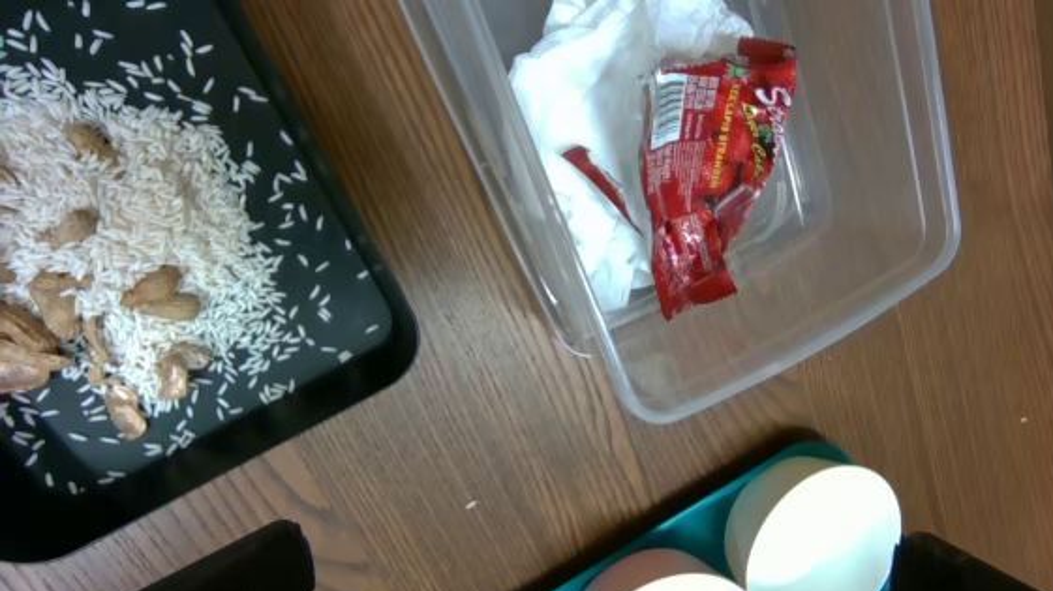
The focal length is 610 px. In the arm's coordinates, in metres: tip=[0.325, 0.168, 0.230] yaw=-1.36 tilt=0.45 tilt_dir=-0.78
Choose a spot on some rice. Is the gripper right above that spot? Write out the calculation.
Rice: at (177, 224)
Spot straight below the gripper: (427, 311)
Gap right in the picture ≈ -0.102 m
Gap up in the picture ≈ 0.044 m
Picture right, in the arm's axes = (cos(yaw), sin(yaw)) = (cos(-1.36), sin(-1.36)) = (0.209, -0.978)
Picture up, in the arm's axes = (-sin(yaw), cos(yaw)) = (0.978, 0.209)
Move = gap right × picture right + gap up × picture up = -0.102 × (0.209, -0.978) + 0.044 × (0.978, 0.209) = (0.022, 0.109) m
Goal = tip + move = (0.325, 0.168) + (0.022, 0.109) = (0.347, 0.277) m
Distance to move = √(0.022² + 0.109²) = 0.111 m
Lined up (within 0.02 m)? 0.111 ≥ 0.02, so no
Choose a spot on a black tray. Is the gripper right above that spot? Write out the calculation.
Black tray: at (115, 479)
Spot straight below the gripper: (427, 311)
Gap right in the picture ≈ -0.142 m
Gap up in the picture ≈ -0.071 m
Picture right, in the arm's axes = (cos(yaw), sin(yaw)) = (cos(-1.36), sin(-1.36)) = (0.209, -0.978)
Picture up, in the arm's axes = (-sin(yaw), cos(yaw)) = (0.978, 0.209)
Move = gap right × picture right + gap up × picture up = -0.142 × (0.209, -0.978) + (-0.071) × (0.978, 0.209) = (-0.099, 0.124) m
Goal = tip + move = (0.325, 0.168) + (-0.099, 0.124) = (0.226, 0.292) m
Distance to move = √((-0.099)² + 0.124²) = 0.159 m
Lined up (within 0.02 m)? 0.159 ≥ 0.02, so no
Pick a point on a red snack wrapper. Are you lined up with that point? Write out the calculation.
Red snack wrapper: at (719, 100)
Spot straight below the gripper: (427, 311)
Gap right in the picture ≈ 0.123 m
Gap up in the picture ≈ 0.100 m
Picture right, in the arm's axes = (cos(yaw), sin(yaw)) = (cos(-1.36), sin(-1.36)) = (0.209, -0.978)
Picture up, in the arm's axes = (-sin(yaw), cos(yaw)) = (0.978, 0.209)
Move = gap right × picture right + gap up × picture up = 0.123 × (0.209, -0.978) + 0.100 × (0.978, 0.209) = (0.124, -0.099) m
Goal = tip + move = (0.325, 0.168) + (0.124, -0.099) = (0.449, 0.069) m
Distance to move = √(0.124² + (-0.099)²) = 0.159 m
Lined up (within 0.02 m)? 0.159 ≥ 0.02, so no
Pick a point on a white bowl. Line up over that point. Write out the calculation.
White bowl: at (815, 515)
Spot straight below the gripper: (427, 311)
Gap right in the picture ≈ 0.217 m
Gap up in the picture ≈ -0.129 m
Picture right, in the arm's axes = (cos(yaw), sin(yaw)) = (cos(-1.36), sin(-1.36)) = (0.209, -0.978)
Picture up, in the arm's axes = (-sin(yaw), cos(yaw)) = (0.978, 0.209)
Move = gap right × picture right + gap up × picture up = 0.217 × (0.209, -0.978) + (-0.129) × (0.978, 0.209) = (-0.081, -0.239) m
Goal = tip + move = (0.325, 0.168) + (-0.081, -0.239) = (0.244, -0.071) m
Distance to move = √((-0.081)² + (-0.239)²) = 0.252 m
Already lined up (within 0.02 m)? 0.252 ≥ 0.02, so no
